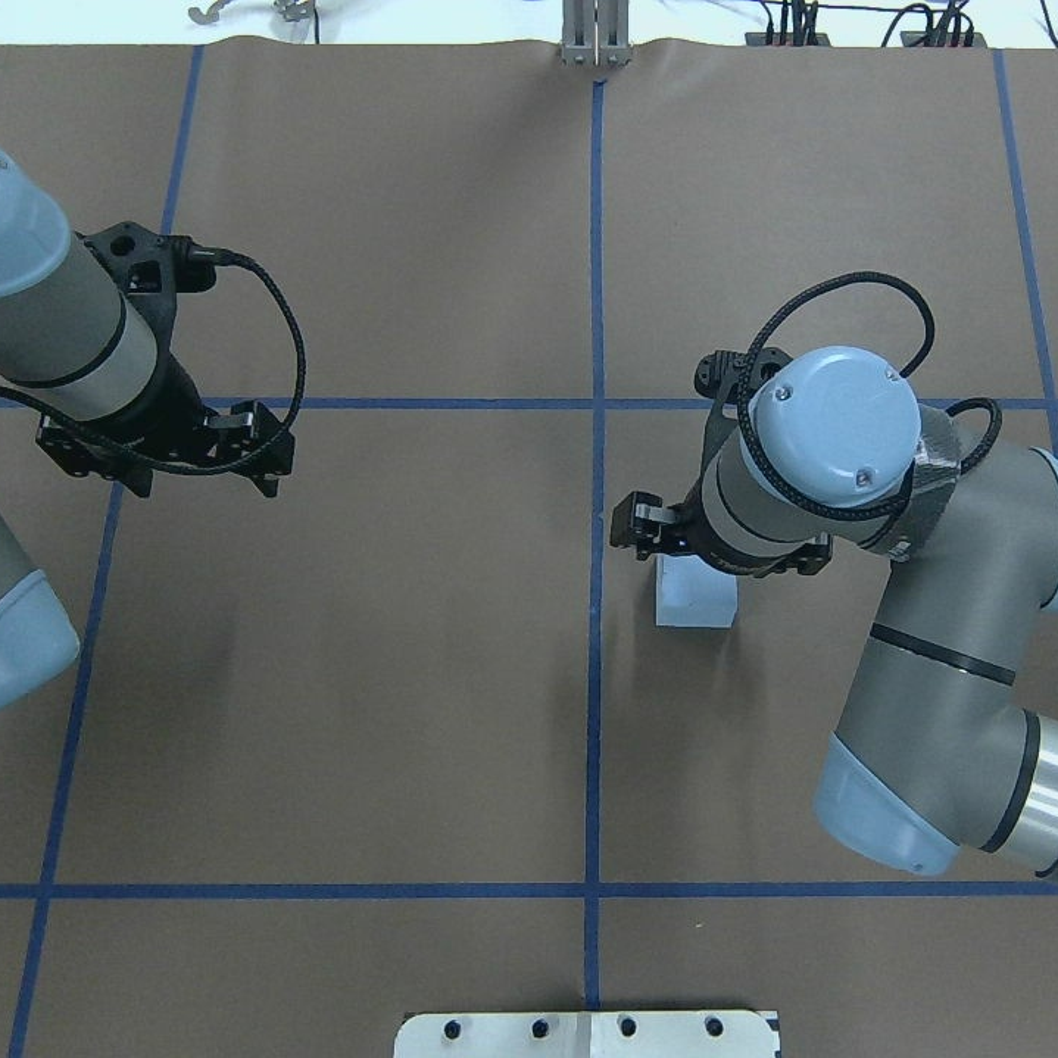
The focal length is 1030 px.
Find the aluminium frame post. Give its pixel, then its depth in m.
(595, 33), 0.991 m
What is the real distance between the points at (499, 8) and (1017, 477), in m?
0.968
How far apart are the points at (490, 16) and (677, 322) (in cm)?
53.0
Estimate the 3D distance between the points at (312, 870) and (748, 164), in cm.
73.5
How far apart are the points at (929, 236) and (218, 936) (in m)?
0.844
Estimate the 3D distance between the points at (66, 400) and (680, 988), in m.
0.551
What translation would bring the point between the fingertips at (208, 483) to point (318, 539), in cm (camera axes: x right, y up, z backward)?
4.7, -4.2, -11.0
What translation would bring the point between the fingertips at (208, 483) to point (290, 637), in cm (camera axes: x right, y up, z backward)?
3.4, -12.0, -8.0
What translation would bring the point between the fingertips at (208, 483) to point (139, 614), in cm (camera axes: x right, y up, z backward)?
-8.9, -10.2, -8.4
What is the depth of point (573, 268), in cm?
94.8
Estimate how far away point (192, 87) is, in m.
1.016
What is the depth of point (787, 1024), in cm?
72.6
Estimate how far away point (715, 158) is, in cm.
99.2
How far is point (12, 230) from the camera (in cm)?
44.8
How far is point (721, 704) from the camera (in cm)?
80.8
